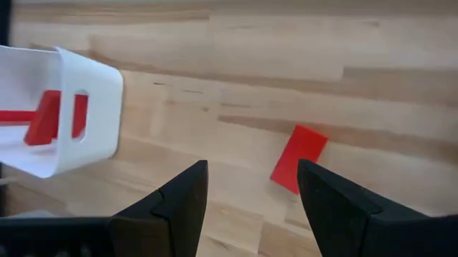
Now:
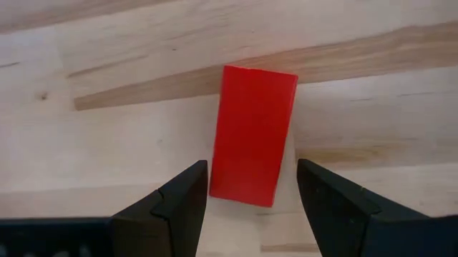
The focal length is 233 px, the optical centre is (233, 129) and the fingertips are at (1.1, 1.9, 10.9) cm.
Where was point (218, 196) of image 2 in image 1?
[274, 180]
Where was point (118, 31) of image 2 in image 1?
[252, 93]
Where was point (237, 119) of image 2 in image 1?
[295, 148]
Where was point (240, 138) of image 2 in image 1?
[294, 157]
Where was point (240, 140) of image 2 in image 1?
[294, 158]
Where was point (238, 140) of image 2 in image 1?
[293, 157]
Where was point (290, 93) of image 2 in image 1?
[322, 144]
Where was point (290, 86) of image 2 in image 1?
[323, 141]
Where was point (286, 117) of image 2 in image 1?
[317, 153]
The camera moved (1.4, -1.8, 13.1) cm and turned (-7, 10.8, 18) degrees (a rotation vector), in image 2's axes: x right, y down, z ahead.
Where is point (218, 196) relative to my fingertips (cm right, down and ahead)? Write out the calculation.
Same point in image 1: (274, 180)
Lens distortion: small
With the camera's turn undone = (274, 180) rotated by (7, -10.8, -18) degrees = (239, 143)
Parallax in y = 143 − 196 = -53 px
Pixels from centre = 143 − 129 = 14 px
Depth = (focal length × move down − pixels from centre × move ahead) / parallax = (233 × (-1.8) − 14 × 13.1) / (-53) = (-419.4 − 183.4) / (-53) = -602.8 / (-53) = 11.4 cm
Right of the camera = (x − centre x) × depth / focal length = (218 − 233) × 11.4 / 233 = -0.7 cm
Down from the camera = (y − centre y) × depth / focal length = (196 − 129) × 11.4 / 233 = 3.3 cm
From the fingertips = (right, down, depth) − fingertips = (-0.7, 3.3, 11.4) − (1.1, 1.9, 10.9) = (-1.8, 1.4, 0.5) cm
Would closing now pinch that exact spot? maybe
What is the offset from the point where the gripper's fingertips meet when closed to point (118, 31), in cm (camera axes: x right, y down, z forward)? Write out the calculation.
Same point in image 1: (252, 93)
Lens distortion: small
With the camera's turn undone = (252, 93) rotated by (7, -10.8, -18) degrees = (191, 66)
Parallax in x = 191 − 118 = 73 px
Pixels from centre = 191 − 233 = -42 px
Depth = (focal length × move right − pixels from centre × move ahead) / parallax = (233 × 1.4 − (-42) × 13.1) / 73 = (326.2 − (-550.2)) / 73 = 876.4 / 73 = 12.0 cm
Right of the camera = (x − centre x) × depth / focal length = (118 − 233) × 12.0 / 233 = -5.9 cm
Down from the camera = (y − centre y) × depth / focal length = (31 − 129) × 12.0 / 233 = -5.0 cm
From the fingertips = (right, down, depth) − fingertips = (-5.9, -5.0, 12.0) − (1.1, 1.9, 10.9) = (-7.0, -6.9, 1.1) cm
Would closing now pinch that exact spot? no
